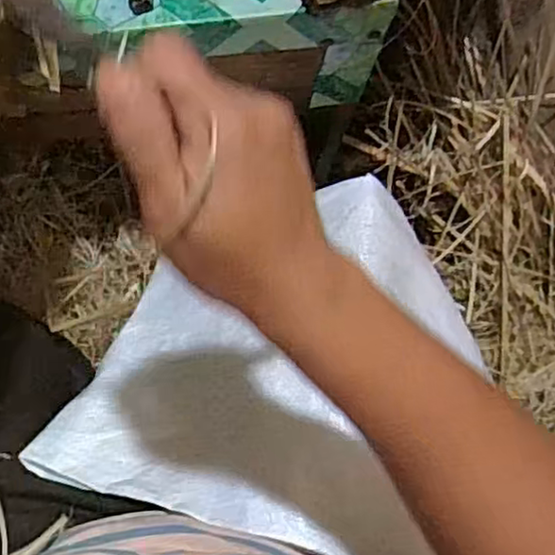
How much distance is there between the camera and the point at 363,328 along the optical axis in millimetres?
278

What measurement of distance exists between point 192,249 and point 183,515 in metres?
0.276

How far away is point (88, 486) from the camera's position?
18.95 inches

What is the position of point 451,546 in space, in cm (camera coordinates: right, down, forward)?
(7.8, 12.2, 30.9)

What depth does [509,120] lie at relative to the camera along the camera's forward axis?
0.663 meters

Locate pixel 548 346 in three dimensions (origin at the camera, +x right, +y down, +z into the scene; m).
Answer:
(0.286, 0.073, 0.720)

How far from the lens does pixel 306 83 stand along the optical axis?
0.532 meters

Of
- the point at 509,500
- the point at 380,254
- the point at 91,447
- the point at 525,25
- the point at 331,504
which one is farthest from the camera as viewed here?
the point at 525,25

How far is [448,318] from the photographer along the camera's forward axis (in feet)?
1.898

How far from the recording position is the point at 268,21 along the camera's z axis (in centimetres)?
45.5

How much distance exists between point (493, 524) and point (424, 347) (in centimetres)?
7.8

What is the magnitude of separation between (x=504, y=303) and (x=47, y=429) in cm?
47.3

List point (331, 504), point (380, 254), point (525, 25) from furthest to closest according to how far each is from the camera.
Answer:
point (525, 25)
point (380, 254)
point (331, 504)

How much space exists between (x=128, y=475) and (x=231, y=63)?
31.9cm

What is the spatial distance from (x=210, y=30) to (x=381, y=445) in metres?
0.304

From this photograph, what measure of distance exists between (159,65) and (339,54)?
1.015 ft

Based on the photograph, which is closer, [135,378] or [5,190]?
[135,378]

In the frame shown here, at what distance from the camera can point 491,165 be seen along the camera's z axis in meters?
0.679

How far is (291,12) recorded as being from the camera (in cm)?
44.9

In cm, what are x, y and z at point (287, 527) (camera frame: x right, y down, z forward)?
(0.5, 16.2, 43.2)

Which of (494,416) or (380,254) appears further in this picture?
(380,254)

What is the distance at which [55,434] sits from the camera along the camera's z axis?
1.680ft

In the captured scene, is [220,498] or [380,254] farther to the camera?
[380,254]
